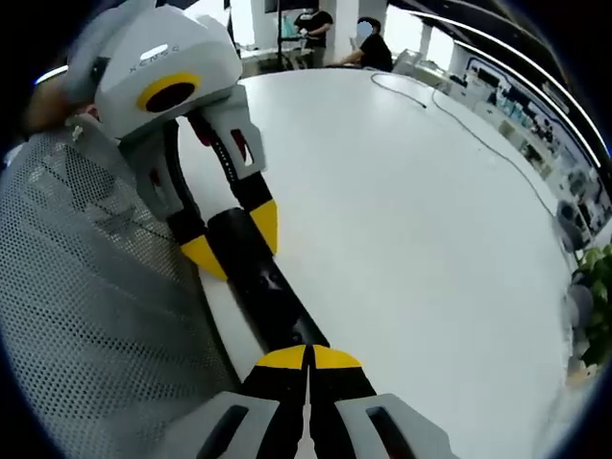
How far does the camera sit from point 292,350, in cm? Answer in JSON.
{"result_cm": 8.9}
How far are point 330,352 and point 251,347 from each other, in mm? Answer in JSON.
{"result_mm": 73}
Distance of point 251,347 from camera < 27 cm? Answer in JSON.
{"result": true}
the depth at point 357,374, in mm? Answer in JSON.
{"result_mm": 66}
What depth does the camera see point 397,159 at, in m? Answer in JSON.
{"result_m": 0.262}
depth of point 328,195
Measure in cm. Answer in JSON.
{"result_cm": 21.6}
